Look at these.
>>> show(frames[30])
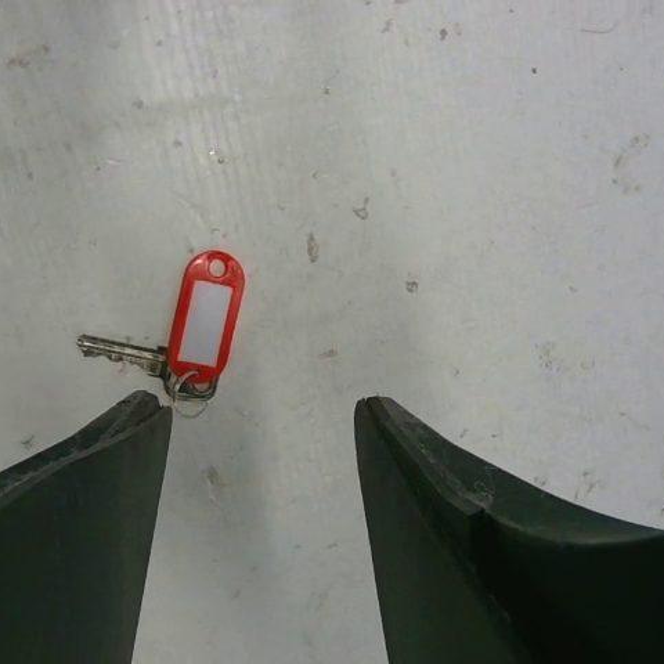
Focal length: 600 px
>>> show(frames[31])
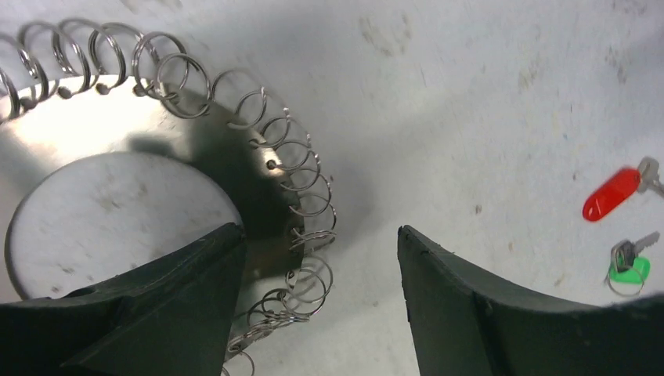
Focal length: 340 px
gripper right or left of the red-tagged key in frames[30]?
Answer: right
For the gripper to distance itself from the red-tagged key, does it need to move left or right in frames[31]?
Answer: left
